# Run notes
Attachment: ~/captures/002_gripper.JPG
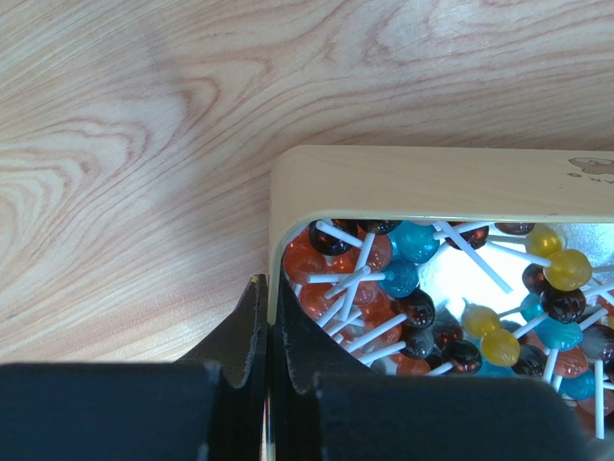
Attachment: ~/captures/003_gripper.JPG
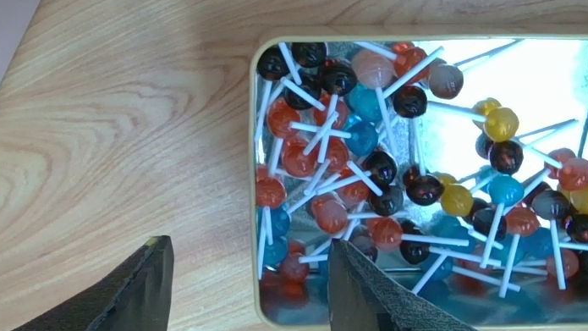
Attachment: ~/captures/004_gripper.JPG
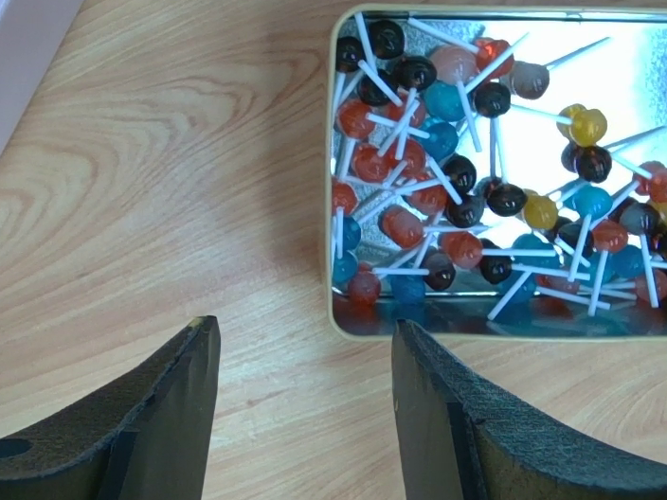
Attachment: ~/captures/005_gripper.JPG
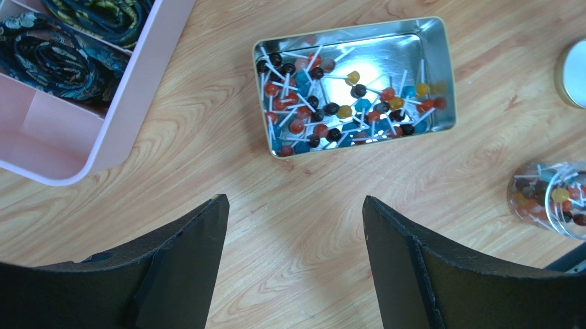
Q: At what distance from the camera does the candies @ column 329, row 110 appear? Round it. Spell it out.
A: thirty-two centimetres
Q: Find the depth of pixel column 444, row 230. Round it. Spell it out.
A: thirty-six centimetres
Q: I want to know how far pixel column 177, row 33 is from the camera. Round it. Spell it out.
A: thirty centimetres
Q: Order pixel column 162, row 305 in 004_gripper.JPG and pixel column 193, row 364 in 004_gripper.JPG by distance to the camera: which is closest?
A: pixel column 193, row 364 in 004_gripper.JPG
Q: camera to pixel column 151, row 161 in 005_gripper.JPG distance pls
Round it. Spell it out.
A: thirty-two centimetres
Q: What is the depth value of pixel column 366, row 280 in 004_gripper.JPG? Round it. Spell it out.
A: twenty-six centimetres
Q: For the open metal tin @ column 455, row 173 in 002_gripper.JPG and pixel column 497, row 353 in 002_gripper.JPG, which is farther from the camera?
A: pixel column 497, row 353 in 002_gripper.JPG
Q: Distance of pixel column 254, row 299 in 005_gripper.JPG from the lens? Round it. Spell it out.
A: thirty-four centimetres
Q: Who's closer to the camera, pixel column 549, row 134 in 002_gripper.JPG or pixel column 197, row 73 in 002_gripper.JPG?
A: pixel column 197, row 73 in 002_gripper.JPG
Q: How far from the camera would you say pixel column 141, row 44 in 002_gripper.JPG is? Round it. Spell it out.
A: thirteen centimetres
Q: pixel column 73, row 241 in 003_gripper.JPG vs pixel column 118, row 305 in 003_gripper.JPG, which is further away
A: pixel column 73, row 241 in 003_gripper.JPG
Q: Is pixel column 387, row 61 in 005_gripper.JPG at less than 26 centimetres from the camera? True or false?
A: false
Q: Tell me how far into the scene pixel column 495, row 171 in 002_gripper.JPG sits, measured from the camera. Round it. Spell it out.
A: thirteen centimetres
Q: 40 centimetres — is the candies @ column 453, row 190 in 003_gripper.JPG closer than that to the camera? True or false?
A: true
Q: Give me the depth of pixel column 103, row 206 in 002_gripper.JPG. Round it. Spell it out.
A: fifteen centimetres
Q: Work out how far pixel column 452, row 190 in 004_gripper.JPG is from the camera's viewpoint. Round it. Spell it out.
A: twenty-four centimetres
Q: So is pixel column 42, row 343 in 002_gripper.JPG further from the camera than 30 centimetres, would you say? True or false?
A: false
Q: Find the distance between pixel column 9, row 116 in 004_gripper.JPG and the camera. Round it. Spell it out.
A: twenty-two centimetres
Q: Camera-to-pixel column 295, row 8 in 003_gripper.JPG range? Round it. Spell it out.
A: twenty-three centimetres
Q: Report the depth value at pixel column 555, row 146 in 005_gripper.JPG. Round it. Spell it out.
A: thirty-six centimetres
